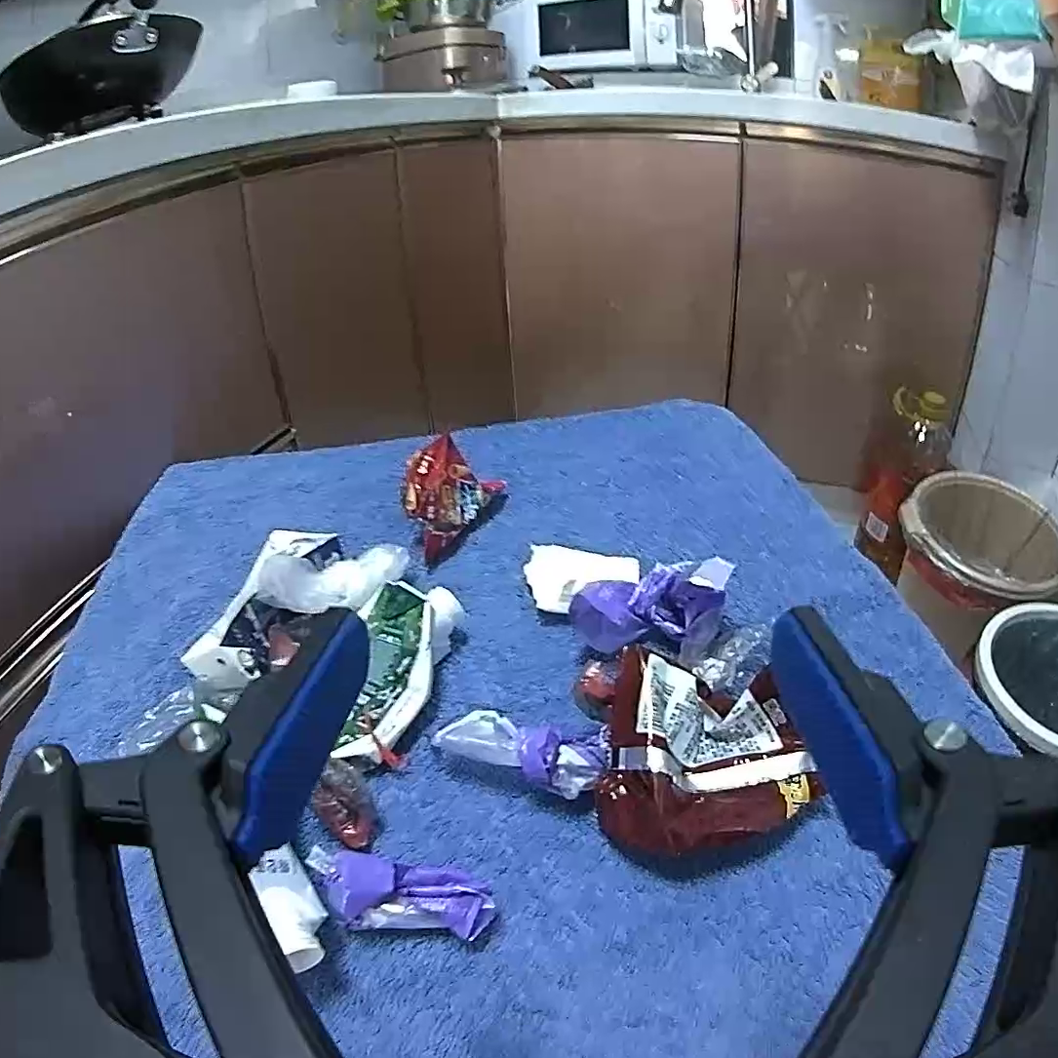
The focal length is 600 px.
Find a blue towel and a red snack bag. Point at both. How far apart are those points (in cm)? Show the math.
Blue towel: pixel (603, 952), depth ≈ 18.4 cm
Red snack bag: pixel (440, 493), depth ≈ 42.6 cm
Gap across the image ≈ 20.7 cm
Depth gap = 42.6 - 18.4 = 24.2 cm
Straight-line distance = sqrt(gap across the image^2 + depth gap^2) = sqrt(20.7^2 + 24.2^2) = 31.8 cm
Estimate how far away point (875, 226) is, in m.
0.863
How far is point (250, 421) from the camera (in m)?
0.624
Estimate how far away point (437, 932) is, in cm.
19.1
